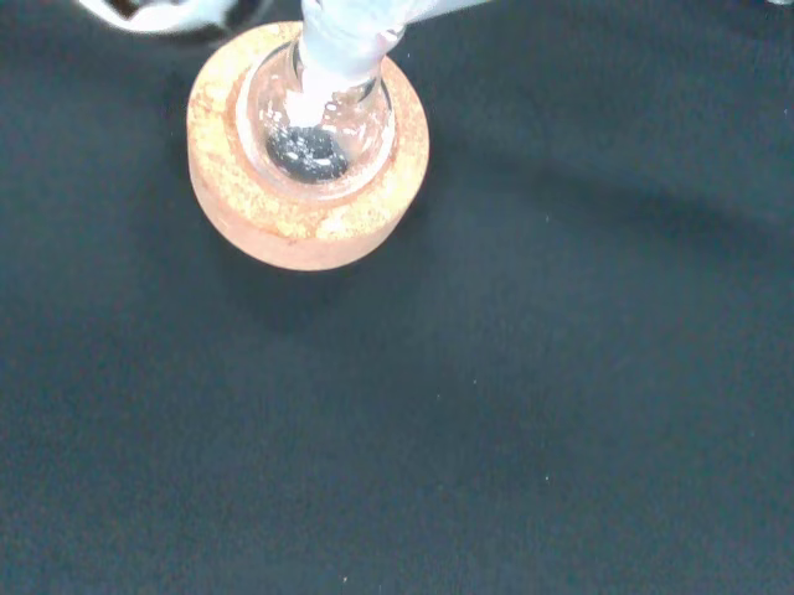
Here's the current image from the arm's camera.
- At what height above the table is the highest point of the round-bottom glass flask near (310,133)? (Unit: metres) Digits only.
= 0.067
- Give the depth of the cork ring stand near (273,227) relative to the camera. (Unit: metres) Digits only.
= 0.236
